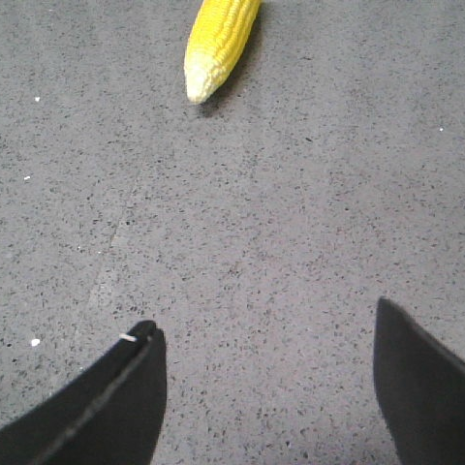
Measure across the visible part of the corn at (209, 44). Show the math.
Physical span ≈ 4.5 cm
Endpoints: (189, 36), (240, 57)
Apparent span = √((240 − 189)² + (57 − 36)²) = 55 px
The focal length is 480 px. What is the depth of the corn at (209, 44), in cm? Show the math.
Depth = focal length × physical span / apparent span = 480 × 4.5 / 55 = 39.3 cm
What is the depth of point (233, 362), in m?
0.264
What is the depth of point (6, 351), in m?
0.268
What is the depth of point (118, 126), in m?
0.383
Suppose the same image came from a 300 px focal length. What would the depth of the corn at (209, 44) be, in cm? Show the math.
Depth = focal length × physical span / apparent span = 300 × 4.5 / 55 = 24.5 cm
